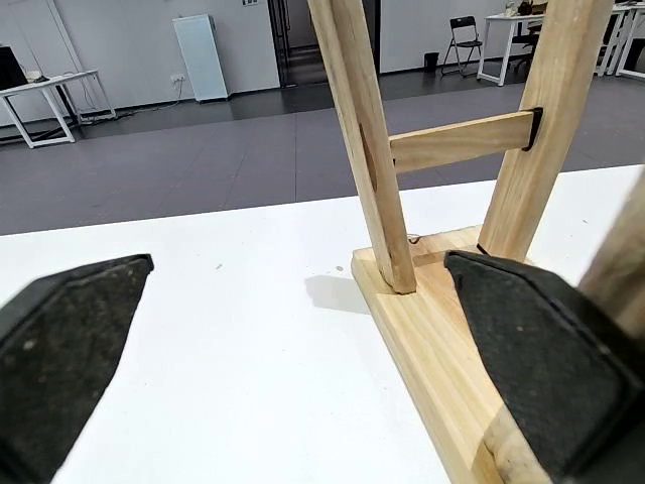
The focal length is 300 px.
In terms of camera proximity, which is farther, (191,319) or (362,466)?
(191,319)

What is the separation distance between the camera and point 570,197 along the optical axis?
15.46 inches

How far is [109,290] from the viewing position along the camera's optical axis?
7.7cm

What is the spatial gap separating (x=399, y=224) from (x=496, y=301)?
158mm

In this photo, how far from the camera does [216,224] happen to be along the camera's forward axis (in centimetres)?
42.3

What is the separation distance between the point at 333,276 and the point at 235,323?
10.7 centimetres

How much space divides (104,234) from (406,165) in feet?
1.372

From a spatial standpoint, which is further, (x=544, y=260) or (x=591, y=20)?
(x=544, y=260)

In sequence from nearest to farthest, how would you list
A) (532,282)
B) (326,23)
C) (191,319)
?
(532,282)
(326,23)
(191,319)

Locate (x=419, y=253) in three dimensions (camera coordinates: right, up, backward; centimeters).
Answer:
(10.2, -0.3, -30.0)

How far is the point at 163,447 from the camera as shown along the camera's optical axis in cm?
20.1

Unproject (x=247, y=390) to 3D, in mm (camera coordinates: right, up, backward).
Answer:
(-50, -104, -225)

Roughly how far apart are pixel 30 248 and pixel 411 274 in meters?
0.500

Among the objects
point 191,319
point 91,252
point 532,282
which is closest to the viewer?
point 532,282

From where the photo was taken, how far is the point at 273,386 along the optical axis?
8.89 inches

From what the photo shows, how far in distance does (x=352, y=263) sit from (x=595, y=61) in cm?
23.3

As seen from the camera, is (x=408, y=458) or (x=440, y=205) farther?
(x=440, y=205)

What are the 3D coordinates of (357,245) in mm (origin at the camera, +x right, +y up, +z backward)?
(48, 6, -356)

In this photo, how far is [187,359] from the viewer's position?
0.833ft

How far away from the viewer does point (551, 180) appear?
0.230 m

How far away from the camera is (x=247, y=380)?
23.2 centimetres

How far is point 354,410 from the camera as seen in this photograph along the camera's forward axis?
8.01 inches

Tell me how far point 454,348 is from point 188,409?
19.1cm
